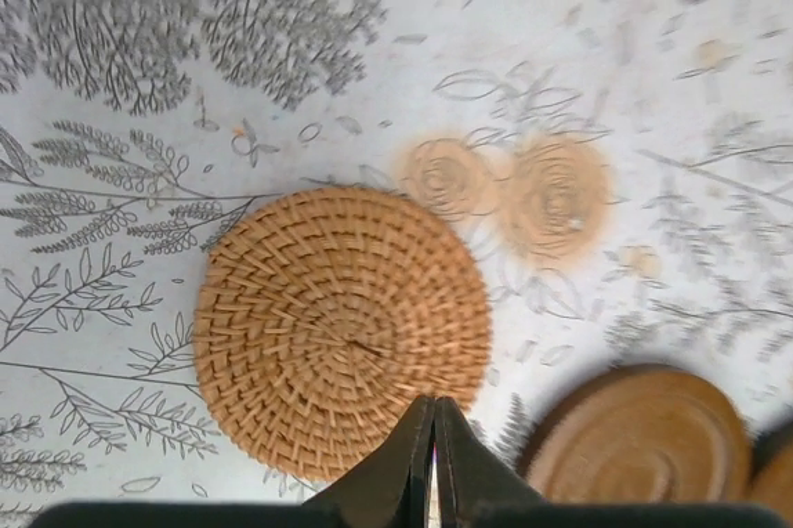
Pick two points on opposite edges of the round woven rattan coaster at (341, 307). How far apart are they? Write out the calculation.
Real size: about 9.6 cm
Edges: (203, 394), (467, 252)
Apparent size = sqrt((467 - 203)^2 + (394 - 252)^2) = 300 px
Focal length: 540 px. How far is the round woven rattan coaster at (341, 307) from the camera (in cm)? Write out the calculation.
Depth = focal length * real size / apparent size = 540 * 9.6 / 300 = 17.3 cm
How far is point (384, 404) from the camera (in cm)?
18.2
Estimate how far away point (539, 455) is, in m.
0.205
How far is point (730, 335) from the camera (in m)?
0.226
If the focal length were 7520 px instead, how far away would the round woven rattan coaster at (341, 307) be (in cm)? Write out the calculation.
Depth = focal length * real size / apparent size = 7520 * 9.6 / 300 = 240.6 cm
